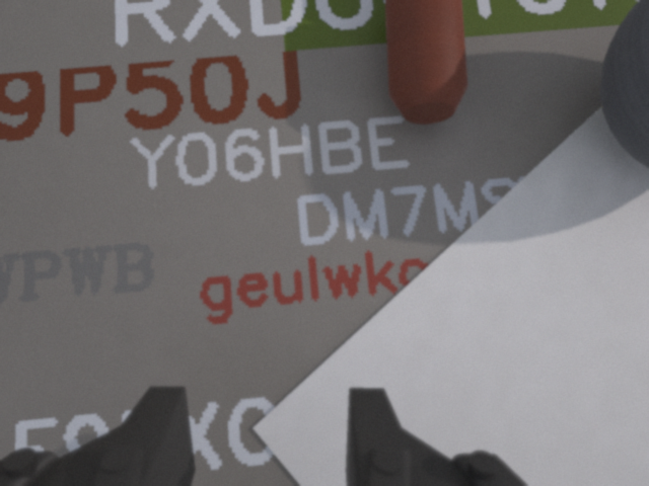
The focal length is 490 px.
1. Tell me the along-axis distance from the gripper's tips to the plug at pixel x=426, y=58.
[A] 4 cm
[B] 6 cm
B
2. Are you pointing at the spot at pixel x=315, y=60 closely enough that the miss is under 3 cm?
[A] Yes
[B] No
B
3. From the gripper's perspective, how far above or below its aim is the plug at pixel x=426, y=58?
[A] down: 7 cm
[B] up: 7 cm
B
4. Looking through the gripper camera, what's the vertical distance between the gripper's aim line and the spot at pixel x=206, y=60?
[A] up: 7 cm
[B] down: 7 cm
A
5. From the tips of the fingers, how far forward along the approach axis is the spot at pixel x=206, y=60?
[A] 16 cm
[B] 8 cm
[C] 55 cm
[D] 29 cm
B
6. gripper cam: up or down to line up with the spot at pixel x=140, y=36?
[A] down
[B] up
B
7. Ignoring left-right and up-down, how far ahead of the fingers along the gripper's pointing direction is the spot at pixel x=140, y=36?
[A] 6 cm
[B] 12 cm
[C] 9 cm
C
